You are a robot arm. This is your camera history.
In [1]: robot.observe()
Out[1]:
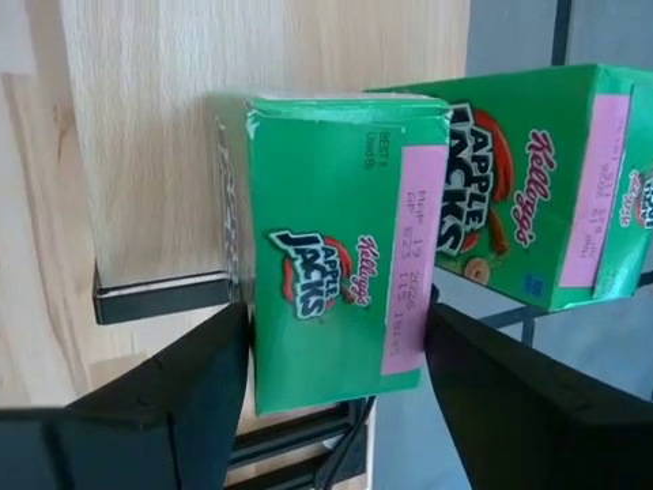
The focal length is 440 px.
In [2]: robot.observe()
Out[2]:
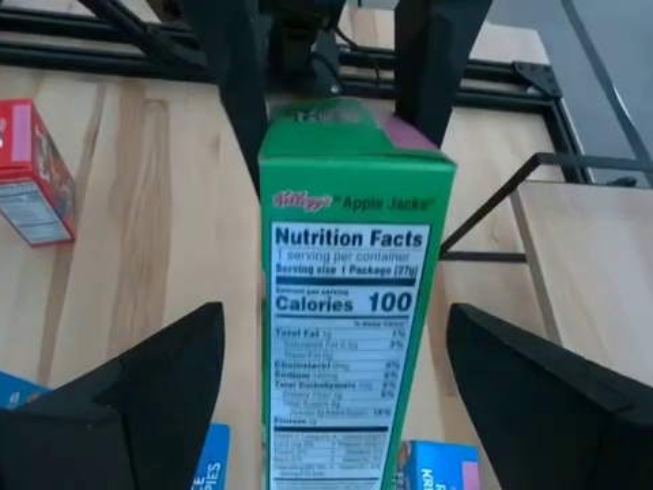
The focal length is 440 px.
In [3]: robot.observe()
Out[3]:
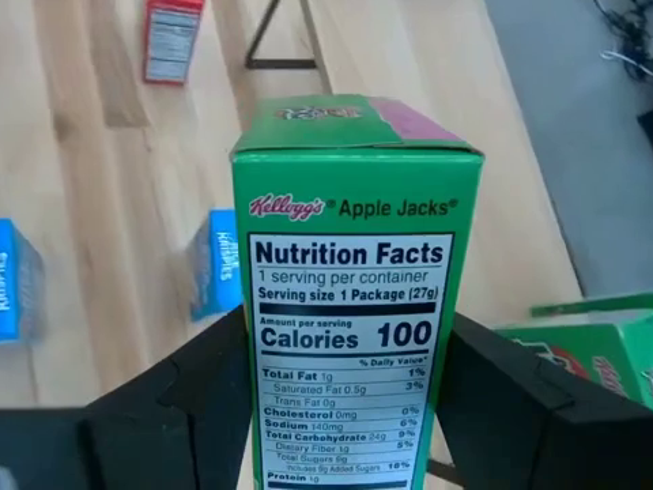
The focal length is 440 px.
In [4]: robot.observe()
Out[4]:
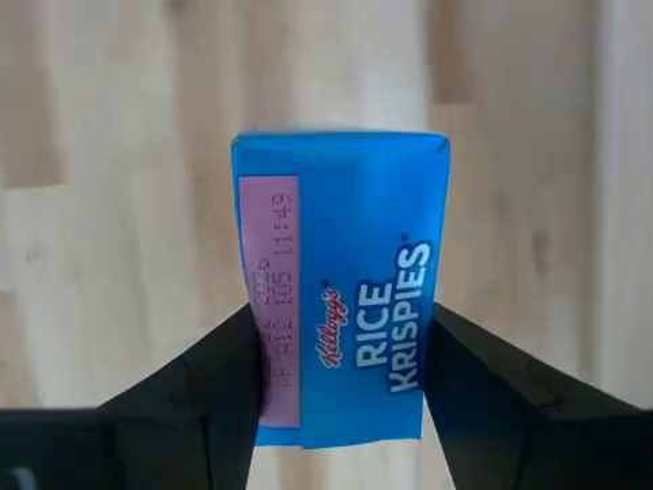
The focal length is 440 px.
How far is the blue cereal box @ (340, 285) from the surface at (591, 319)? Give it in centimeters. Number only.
33.2
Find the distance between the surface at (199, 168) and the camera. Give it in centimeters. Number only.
31.2
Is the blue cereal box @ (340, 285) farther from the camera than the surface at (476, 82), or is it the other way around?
surface at (476, 82)
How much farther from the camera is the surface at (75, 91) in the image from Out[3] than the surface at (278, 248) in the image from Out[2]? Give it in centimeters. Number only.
29.5
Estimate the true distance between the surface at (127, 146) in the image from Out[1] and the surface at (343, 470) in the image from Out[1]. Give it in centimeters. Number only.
40.6
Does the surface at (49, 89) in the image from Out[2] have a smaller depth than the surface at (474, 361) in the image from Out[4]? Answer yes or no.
No
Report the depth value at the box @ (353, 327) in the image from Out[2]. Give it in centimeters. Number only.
11.3
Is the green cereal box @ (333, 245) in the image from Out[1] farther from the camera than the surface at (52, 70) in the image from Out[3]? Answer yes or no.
No
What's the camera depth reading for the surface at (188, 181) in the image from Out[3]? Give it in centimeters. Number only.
42.6
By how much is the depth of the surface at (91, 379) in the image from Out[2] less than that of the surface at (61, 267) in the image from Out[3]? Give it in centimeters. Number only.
29.7
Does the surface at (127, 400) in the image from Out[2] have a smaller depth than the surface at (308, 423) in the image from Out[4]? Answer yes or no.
Yes
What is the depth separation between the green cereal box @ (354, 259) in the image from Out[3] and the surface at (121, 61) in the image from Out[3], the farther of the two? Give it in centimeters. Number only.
34.1
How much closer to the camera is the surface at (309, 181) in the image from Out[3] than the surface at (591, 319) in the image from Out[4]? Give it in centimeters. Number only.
27.3
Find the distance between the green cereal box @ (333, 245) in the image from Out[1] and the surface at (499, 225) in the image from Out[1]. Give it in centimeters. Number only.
8.1
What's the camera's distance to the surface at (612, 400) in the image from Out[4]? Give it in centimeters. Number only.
6.3
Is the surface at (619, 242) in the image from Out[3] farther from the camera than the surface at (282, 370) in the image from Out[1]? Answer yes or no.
Yes
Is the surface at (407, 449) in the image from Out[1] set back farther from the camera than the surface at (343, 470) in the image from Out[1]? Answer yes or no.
Yes
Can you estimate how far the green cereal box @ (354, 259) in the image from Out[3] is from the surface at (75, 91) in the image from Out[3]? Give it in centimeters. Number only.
42.4
